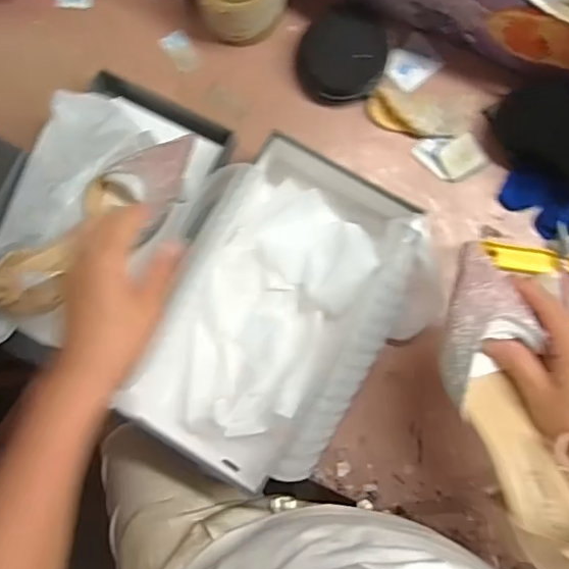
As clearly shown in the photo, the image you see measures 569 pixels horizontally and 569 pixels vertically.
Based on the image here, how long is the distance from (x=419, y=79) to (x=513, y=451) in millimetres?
379

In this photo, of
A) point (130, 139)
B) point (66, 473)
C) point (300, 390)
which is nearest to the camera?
point (66, 473)

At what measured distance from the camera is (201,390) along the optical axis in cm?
58.5

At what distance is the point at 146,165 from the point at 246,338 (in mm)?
204

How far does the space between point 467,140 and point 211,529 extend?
0.447m

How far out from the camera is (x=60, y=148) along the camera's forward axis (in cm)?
57.4

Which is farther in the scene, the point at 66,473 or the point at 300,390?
the point at 300,390

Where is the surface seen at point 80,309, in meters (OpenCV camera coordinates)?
(-0.135, 0.016, 0.390)

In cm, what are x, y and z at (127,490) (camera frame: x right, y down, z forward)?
(-16.1, 21.1, 61.4)

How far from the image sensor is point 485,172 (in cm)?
63.7

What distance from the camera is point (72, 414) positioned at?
376 mm

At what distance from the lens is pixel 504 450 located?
0.471m

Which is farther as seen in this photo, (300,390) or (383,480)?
(383,480)

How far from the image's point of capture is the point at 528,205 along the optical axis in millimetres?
637

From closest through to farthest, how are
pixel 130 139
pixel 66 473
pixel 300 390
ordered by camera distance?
1. pixel 66 473
2. pixel 300 390
3. pixel 130 139

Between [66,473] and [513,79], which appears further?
[513,79]

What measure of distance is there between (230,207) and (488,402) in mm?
268

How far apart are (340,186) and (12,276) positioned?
31.8 cm

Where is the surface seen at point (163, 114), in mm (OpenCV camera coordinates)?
(-128, -179, 631)

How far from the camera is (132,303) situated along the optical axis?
396 mm

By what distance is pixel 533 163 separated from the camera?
2.054 ft

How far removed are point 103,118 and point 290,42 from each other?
8.60 inches

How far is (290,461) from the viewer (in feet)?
1.773
